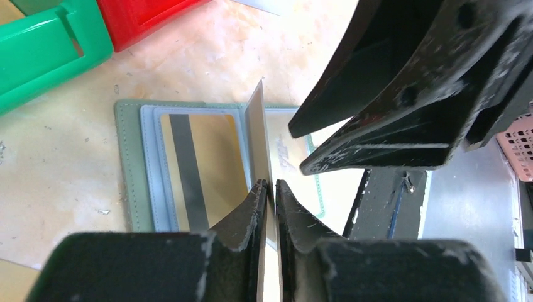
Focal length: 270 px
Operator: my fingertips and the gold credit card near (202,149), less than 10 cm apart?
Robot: yes
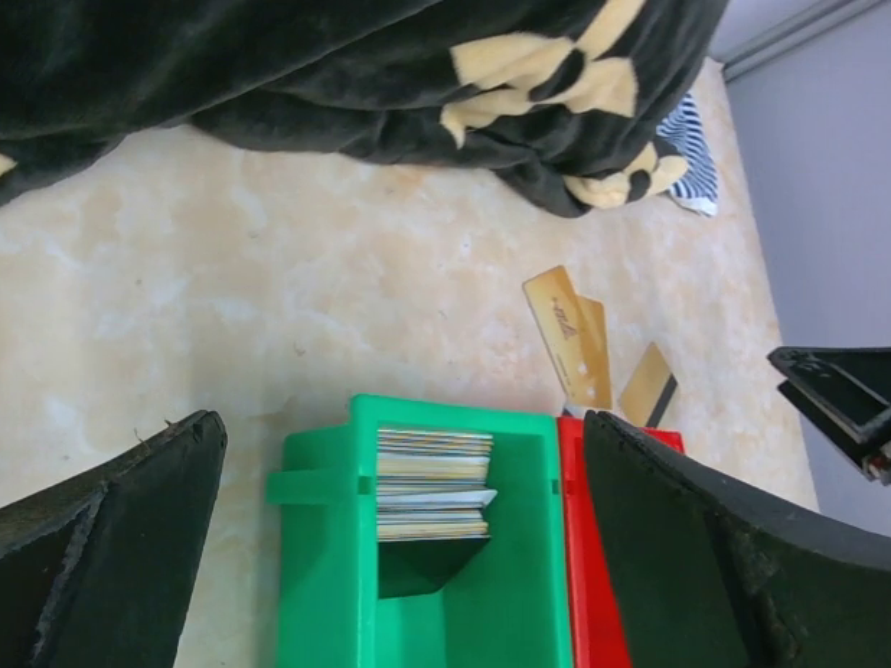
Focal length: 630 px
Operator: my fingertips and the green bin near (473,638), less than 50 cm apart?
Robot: yes
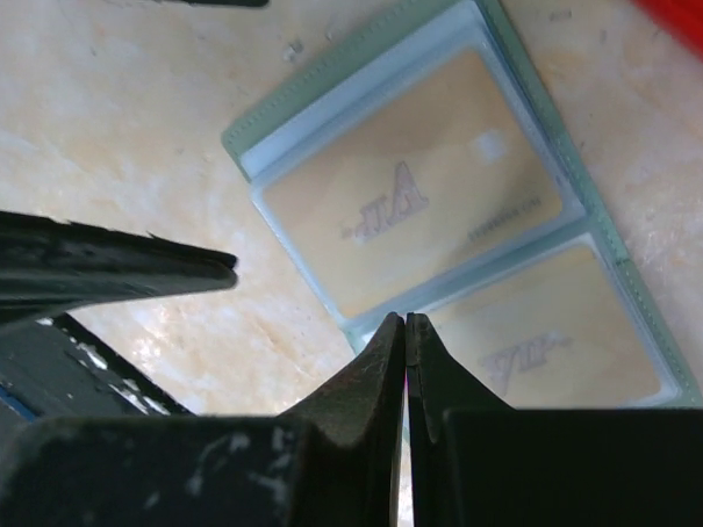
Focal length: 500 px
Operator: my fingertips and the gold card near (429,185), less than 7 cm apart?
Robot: yes
